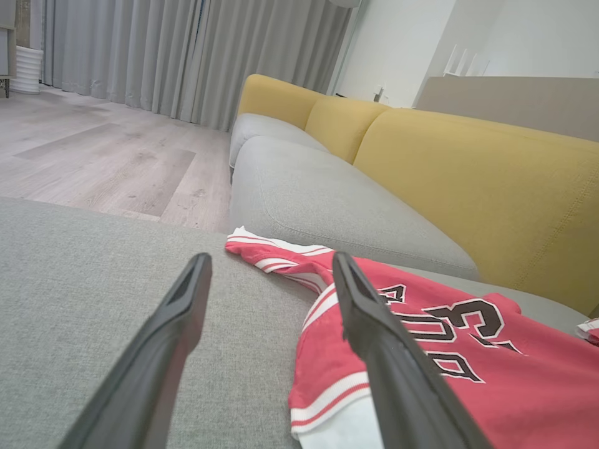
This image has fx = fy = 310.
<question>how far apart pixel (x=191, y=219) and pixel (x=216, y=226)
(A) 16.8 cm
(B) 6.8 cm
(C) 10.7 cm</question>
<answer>C</answer>
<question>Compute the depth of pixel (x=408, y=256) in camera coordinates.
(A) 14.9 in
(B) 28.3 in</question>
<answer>B</answer>
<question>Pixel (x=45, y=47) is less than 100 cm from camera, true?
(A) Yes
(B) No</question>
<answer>B</answer>
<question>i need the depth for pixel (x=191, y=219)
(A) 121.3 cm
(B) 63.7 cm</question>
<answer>A</answer>
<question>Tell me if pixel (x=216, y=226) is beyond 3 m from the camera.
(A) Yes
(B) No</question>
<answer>B</answer>
